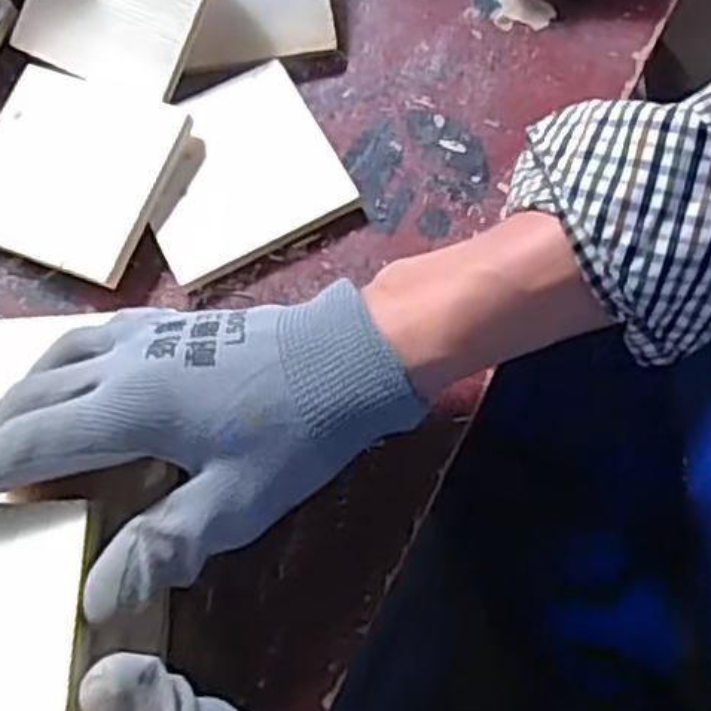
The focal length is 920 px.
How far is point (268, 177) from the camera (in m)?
0.435
